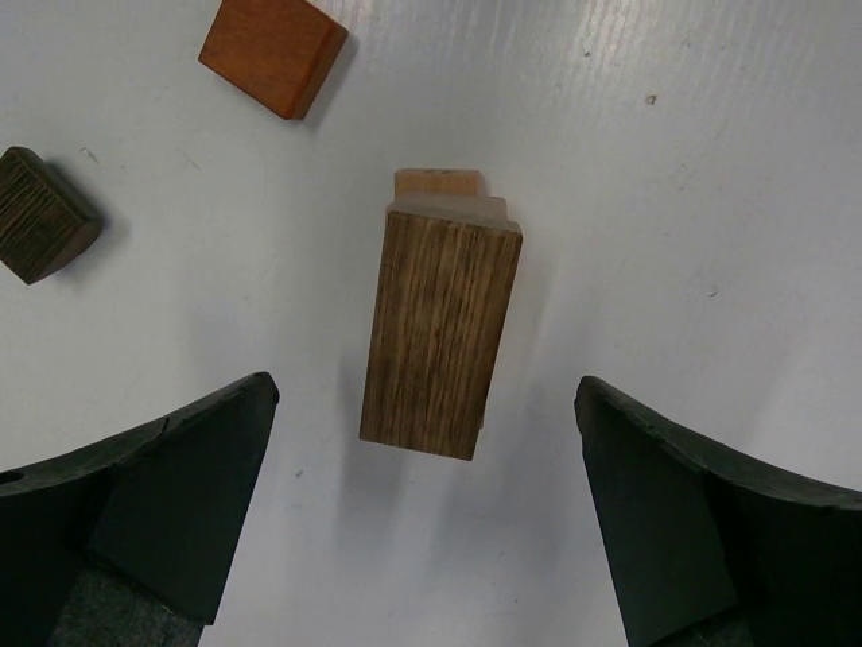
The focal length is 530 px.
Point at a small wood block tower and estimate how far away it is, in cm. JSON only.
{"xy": [438, 330], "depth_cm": 12.1}
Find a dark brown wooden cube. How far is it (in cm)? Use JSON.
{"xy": [41, 217], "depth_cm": 16.5}
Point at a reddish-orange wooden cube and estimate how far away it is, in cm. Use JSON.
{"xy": [272, 51], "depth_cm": 14.4}
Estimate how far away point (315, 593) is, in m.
0.238
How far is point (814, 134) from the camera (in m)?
0.150
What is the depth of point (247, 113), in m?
0.164
